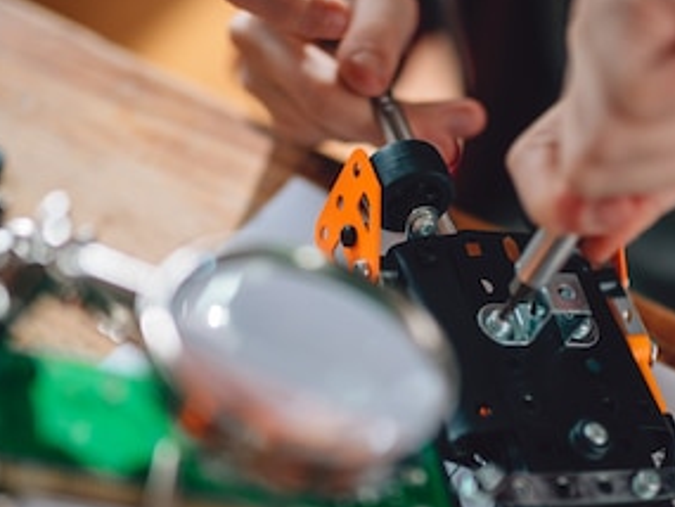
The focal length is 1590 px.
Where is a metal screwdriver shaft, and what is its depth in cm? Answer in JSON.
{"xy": [536, 268], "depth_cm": 47.4}
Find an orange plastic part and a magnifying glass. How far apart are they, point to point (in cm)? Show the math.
Orange plastic part: at (354, 219), depth: about 53.4 cm
Magnifying glass: at (297, 366), depth: about 35.3 cm
Gap in the image plane: about 4.5 cm
Depth gap = 53.4 - 35.3 = 18.1 cm
Total distance = sqrt(gap in the image plane^2 + depth gap^2) = sqrt(4.5^2 + 18.1^2) = 18.7 cm
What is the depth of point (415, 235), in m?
0.524
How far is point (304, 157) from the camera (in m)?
0.650
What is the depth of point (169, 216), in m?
0.619
